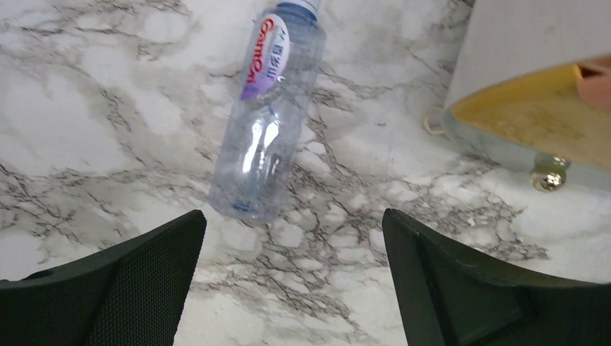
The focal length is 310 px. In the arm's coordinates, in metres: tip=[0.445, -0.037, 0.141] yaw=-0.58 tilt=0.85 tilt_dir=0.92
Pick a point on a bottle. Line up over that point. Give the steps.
Bottle: pixel (289, 37)
Where the gripper would land: (286, 193)
Error right in the picture ≈ 0.001 m
Error up in the picture ≈ 0.114 m
Picture right, in the arm's axes = (cos(yaw), sin(yaw)) = (cos(-0.58), sin(-0.58)) = (0.836, -0.548)
Picture up, in the arm's axes = (-sin(yaw), cos(yaw)) = (0.548, 0.836)
Move = error right * picture right + error up * picture up = 0.001 * (0.836, -0.548) + 0.114 * (0.548, 0.836) = (0.063, 0.095) m
Goal = tip + move = (0.445, -0.037) + (0.063, 0.095) = (0.508, 0.058) m
Length of the move = sqrt(0.063^2 + 0.095^2) = 0.114 m
Lined up already (within 0.02 m)? 0.114 >= 0.02, so no
